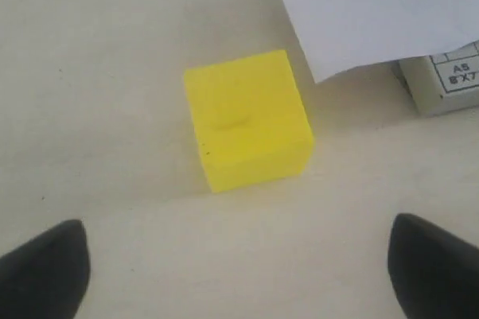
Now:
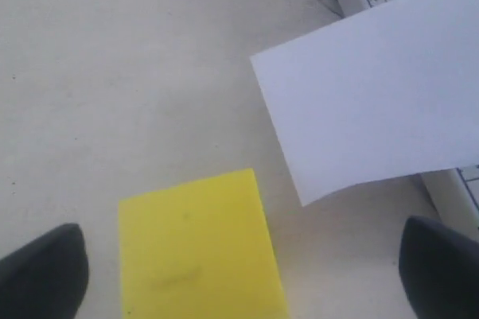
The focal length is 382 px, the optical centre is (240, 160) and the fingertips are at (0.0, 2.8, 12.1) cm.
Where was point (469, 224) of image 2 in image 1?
[435, 95]
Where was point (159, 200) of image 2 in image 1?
[215, 71]
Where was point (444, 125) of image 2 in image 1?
[423, 23]
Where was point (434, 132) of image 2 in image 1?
[415, 28]
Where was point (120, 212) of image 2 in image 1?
[187, 79]
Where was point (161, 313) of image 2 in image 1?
[226, 144]
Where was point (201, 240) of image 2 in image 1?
[250, 98]
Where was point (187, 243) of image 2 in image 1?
[239, 100]
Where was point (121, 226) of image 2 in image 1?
[189, 89]
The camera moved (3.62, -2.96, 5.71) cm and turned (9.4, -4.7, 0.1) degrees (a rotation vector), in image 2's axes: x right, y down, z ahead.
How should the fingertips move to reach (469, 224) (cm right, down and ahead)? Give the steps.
In image 1: (435, 95)
Lens distortion: small
With the camera's turn undone = (435, 95) rotated by (-9.4, 4.7, -0.1) degrees = (473, 156)
Disparity in y = 156 - 224 = -68 px
Pixels from centre = 156 - 160 = -4 px
Depth = (focal length * move down - pixels from centre * move ahead) / disparity = (382 * (-2.96) - (-4) * 5.71) / (-68) = (-1130.72 - (-22.84)) / (-68) = -1107.88 / (-68) = 16.3 cm
Right of the camera = (x - centre x) * depth / focal length = (469 - 240) * 16.3 / 382 = 9.8 cm
Down from the camera = (y - centre y) * depth / focal length = (224 - 160) * 16.3 / 382 = 2.7 cm
From the fingertips = (right, down, depth) - fingertips = (9.8, 2.7, 16.3) - (0.0, 2.8, 12.1) = (9.8, -0.1, 4.2) cm
Between the fingers? no
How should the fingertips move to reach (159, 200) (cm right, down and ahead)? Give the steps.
In image 1: (215, 71)
Lens distortion: small
With the camera's turn undone = (215, 71) rotated by (-9.4, 4.7, -0.1) degrees = (247, 135)
Disparity in x = 247 - 159 = 88 px
Pixels from centre = 247 - 240 = 7 px
Depth = (focal length * move right - pixels from centre * move ahead) / disparity = (382 * 3.62 - 7 * 5.71) / 88 = (1382.84 - 39.97) / 88 = 1342.87 / 88 = 15.3 cm
Right of the camera = (x - centre x) * depth / focal length = (159 - 240) * 15.3 / 382 = -3.2 cm
Down from the camera = (y - centre y) * depth / focal length = (200 - 160) * 15.3 / 382 = 1.6 cm
From the fingertips = (right, down, depth) - fingertips = (-3.2, 1.6, 15.3) - (0.0, 2.8, 12.1) = (-3.2, -1.2, 3.2) cm
Between the fingers? no
